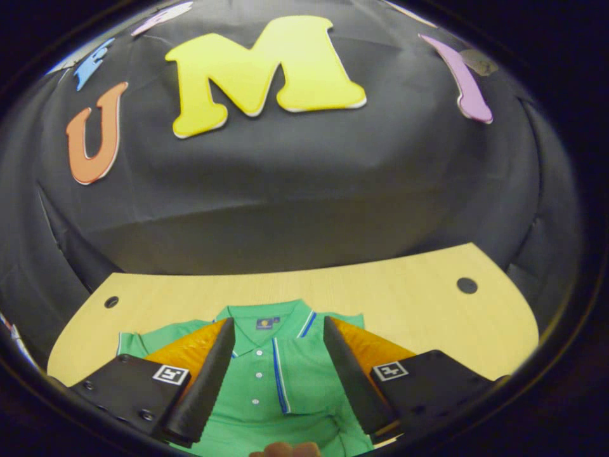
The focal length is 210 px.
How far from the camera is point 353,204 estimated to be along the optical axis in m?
0.359

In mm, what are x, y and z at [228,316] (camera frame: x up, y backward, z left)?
(-174, -304, 128)

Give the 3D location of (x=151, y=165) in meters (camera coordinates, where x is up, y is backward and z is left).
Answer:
(0.149, -0.304, 0.298)

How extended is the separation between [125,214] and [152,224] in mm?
92

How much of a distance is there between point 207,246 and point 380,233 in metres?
0.362

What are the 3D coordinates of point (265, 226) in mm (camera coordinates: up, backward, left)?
(3, -375, 73)

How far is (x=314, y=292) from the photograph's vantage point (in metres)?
0.370

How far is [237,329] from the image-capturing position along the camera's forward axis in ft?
0.926

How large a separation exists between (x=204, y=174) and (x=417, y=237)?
1.515 ft

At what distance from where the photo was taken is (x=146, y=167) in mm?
305

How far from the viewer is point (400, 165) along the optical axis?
32.2 cm

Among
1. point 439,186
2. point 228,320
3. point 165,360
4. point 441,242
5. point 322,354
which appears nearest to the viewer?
point 165,360

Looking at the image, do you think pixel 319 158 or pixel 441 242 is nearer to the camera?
pixel 319 158

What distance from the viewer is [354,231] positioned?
391 mm

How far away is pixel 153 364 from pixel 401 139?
1.397ft

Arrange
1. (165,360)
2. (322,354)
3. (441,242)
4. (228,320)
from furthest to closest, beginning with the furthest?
(441,242), (322,354), (228,320), (165,360)

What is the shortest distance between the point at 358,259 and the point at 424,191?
21.8 cm

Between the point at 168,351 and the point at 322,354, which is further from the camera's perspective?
the point at 322,354

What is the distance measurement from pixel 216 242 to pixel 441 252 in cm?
54.0

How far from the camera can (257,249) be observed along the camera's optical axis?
0.403 meters

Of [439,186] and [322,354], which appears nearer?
[322,354]

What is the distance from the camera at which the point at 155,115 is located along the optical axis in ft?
0.852

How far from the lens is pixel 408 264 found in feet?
1.356
